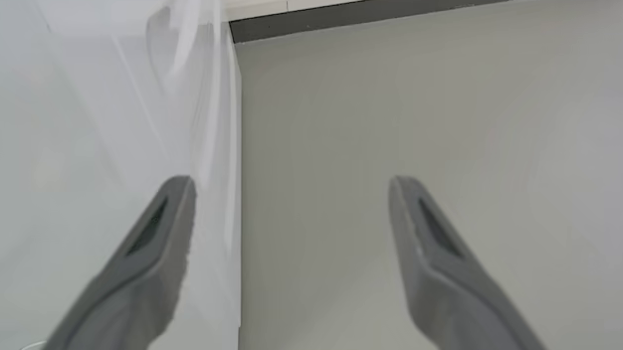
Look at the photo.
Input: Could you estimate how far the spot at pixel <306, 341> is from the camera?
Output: 49.5 cm from the camera.
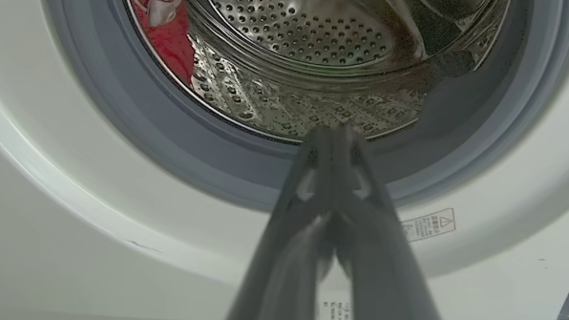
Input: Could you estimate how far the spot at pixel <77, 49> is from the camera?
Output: 34.3 cm from the camera.
